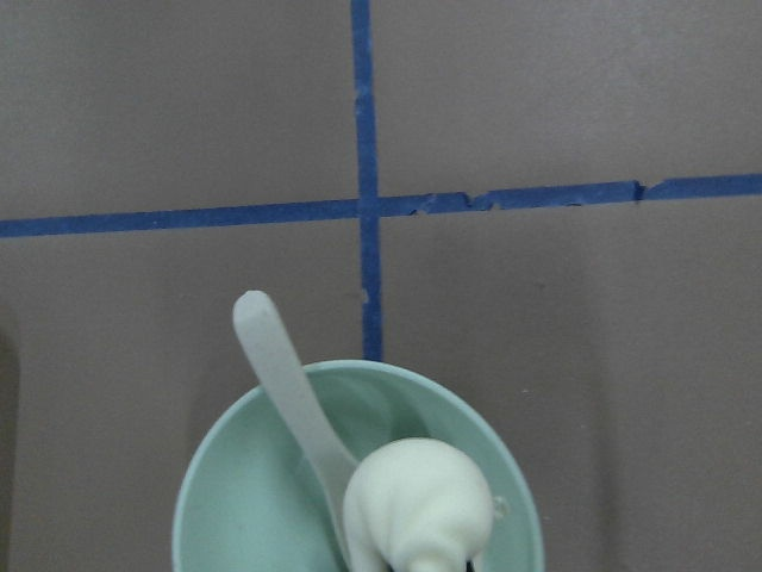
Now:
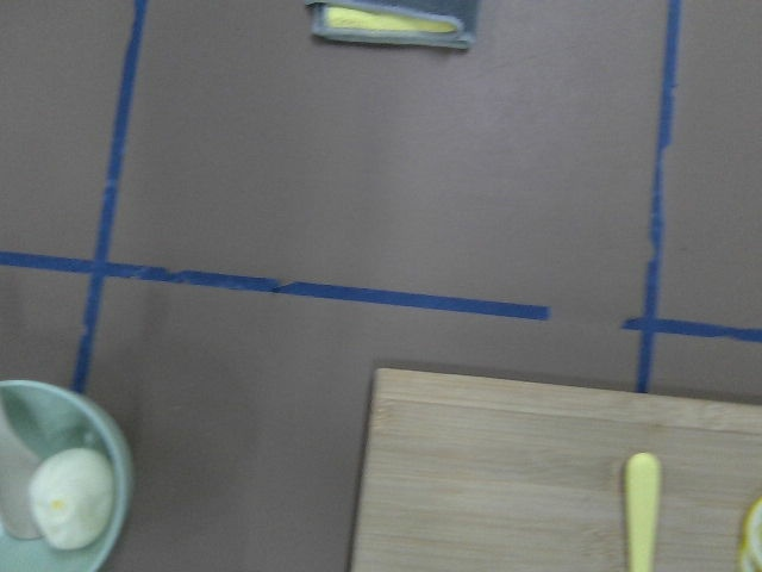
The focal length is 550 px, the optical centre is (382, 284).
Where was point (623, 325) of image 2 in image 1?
out of view
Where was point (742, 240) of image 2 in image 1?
out of view
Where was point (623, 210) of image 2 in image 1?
out of view
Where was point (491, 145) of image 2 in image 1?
out of view
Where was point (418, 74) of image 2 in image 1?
out of view
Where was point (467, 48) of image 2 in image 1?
out of view
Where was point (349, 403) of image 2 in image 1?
out of view
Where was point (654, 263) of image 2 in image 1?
out of view
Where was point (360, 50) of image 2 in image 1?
out of view
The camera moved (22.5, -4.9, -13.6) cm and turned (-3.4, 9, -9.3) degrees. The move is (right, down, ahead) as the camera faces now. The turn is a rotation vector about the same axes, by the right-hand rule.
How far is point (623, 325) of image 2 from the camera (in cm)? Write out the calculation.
Match in image 1: out of view, so can't triangulate
Depth by eye ~ 40.8 cm
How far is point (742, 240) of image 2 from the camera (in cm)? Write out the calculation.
Match in image 1: out of view, so can't triangulate
Depth by eye ~ 41.4 cm
